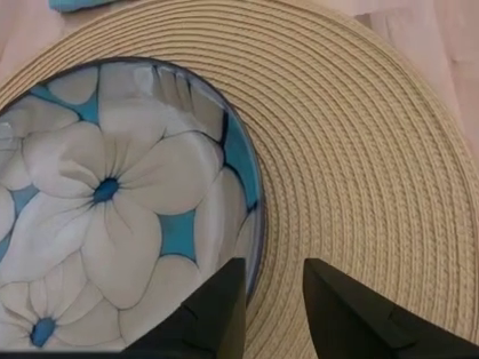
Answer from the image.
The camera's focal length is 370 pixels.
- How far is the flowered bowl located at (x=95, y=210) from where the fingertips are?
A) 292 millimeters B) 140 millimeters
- B
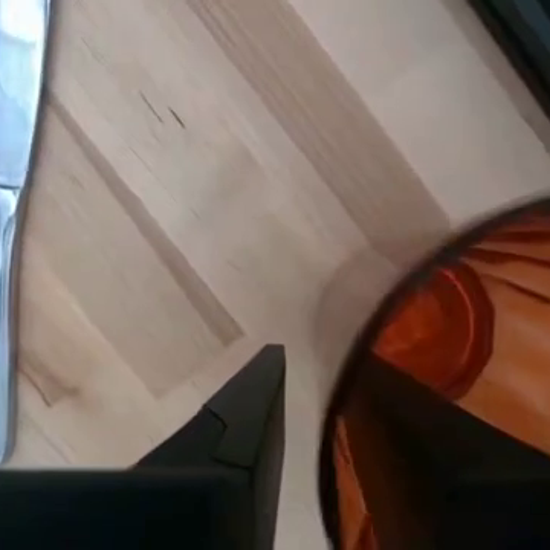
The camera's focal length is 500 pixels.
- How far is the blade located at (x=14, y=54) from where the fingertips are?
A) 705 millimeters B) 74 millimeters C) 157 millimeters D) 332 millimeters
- C
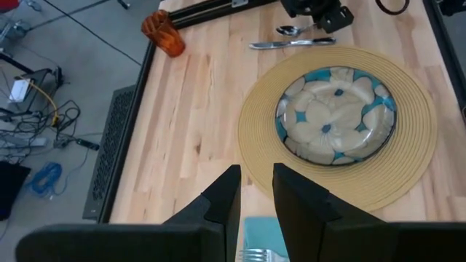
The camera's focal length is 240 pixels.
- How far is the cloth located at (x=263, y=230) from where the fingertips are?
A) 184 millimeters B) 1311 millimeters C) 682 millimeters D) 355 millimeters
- D
